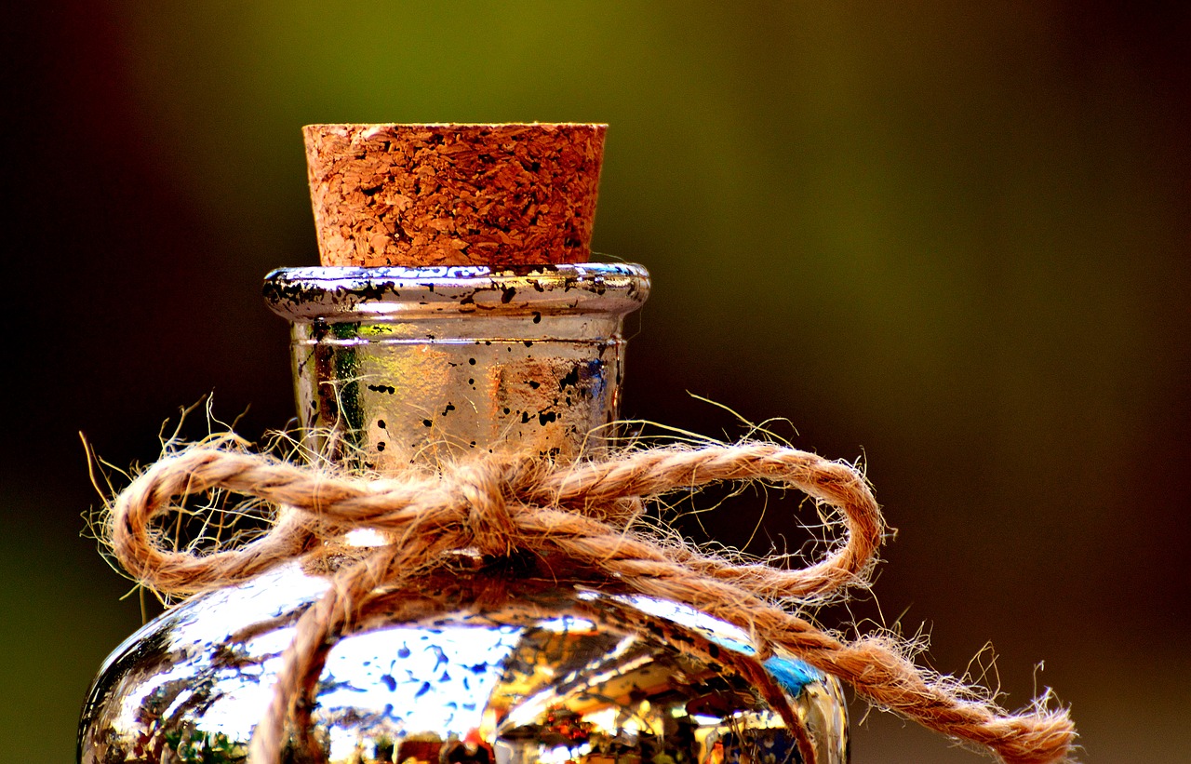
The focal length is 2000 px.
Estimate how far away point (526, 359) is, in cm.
16.8
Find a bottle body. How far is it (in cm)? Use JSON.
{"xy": [472, 610], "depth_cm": 15.7}
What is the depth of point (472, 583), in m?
0.161
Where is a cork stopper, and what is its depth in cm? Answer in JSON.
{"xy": [453, 192], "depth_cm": 16.9}
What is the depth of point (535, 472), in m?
0.166
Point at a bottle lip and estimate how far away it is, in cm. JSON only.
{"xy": [455, 291], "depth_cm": 16.3}
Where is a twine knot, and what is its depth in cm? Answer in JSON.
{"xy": [572, 535], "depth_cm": 16.3}
